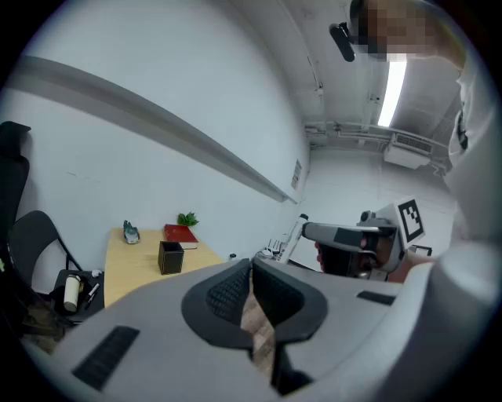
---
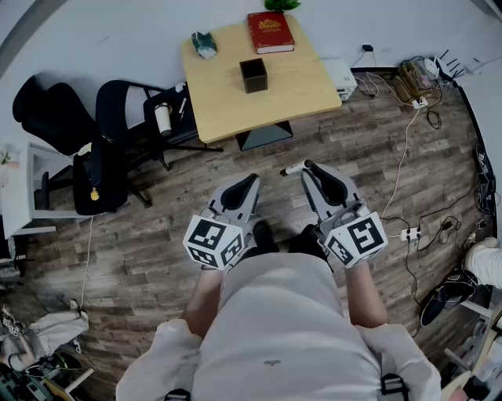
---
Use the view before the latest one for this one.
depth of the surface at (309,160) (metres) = 2.818
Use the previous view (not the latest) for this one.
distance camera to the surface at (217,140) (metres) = 0.806
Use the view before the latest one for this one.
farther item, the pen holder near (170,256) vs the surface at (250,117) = surface at (250,117)
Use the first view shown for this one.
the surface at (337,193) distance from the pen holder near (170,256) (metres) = 3.013
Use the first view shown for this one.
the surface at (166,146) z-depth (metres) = 0.677
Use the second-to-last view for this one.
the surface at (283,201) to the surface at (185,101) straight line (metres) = 2.212
